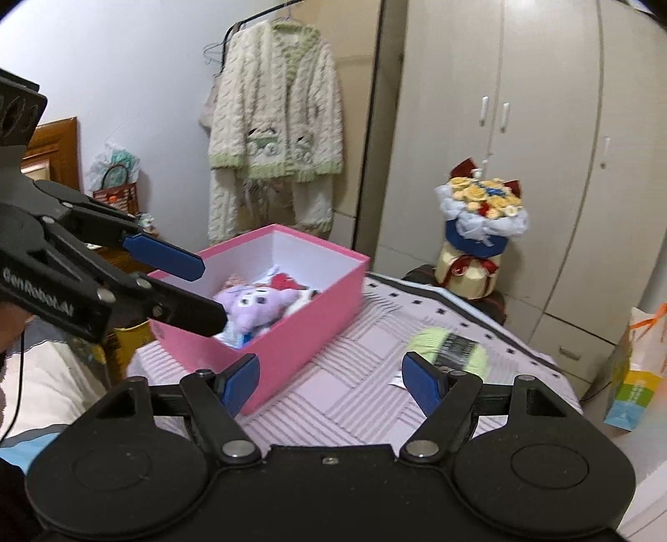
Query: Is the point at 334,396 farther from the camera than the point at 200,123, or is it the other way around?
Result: the point at 200,123
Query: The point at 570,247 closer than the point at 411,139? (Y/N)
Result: Y
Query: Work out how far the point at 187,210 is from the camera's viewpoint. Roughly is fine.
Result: about 1581 mm
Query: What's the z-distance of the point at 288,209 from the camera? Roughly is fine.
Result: about 1582 mm
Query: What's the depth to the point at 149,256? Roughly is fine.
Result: about 178 mm
